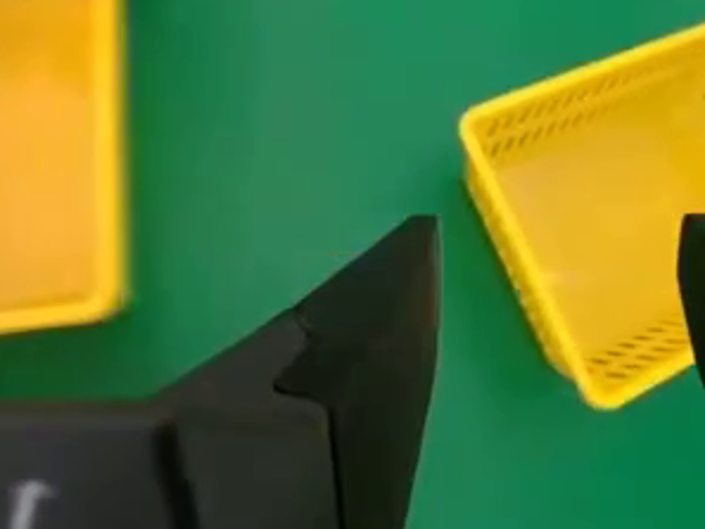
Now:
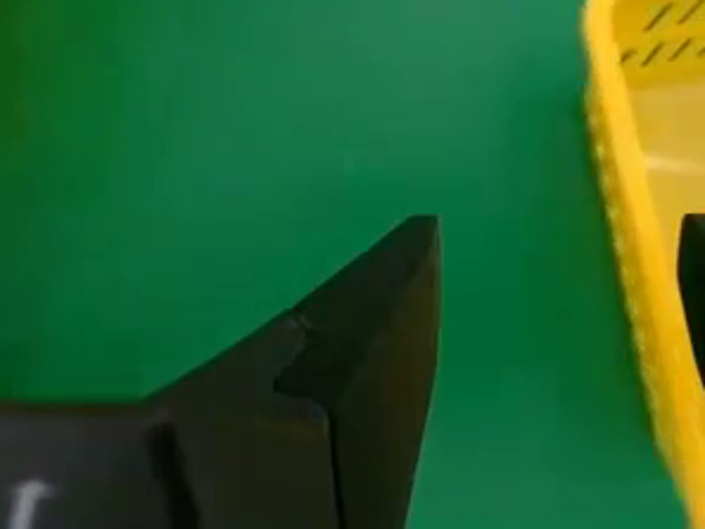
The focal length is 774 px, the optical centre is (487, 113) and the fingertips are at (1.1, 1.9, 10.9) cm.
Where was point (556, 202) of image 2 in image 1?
[461, 248]
